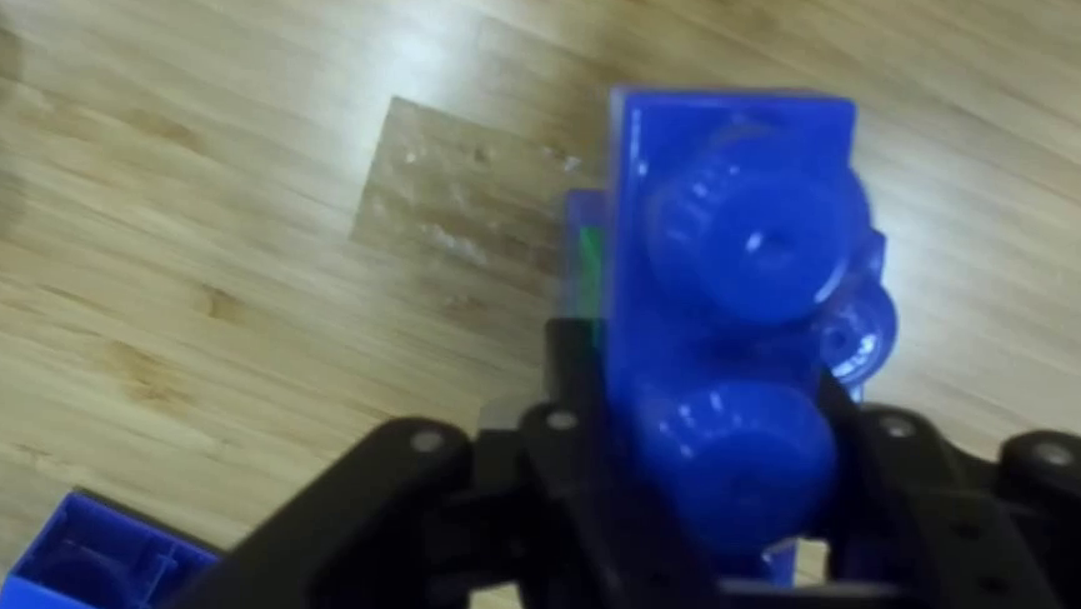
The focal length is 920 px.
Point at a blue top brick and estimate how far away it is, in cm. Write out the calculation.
Pixel: (750, 303)
Edge pixels: (744, 563), (756, 93)
Span in the image = sqrt((756 - 744)^2 + (563 - 93)^2) = 470 px
True span ≈ 6.1 cm
Depth = focal length * true span / span in the image = 920 * 6.1 / 470 = 11.9 cm
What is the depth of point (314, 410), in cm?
24.2
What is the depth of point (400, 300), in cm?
23.1
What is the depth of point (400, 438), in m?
0.118
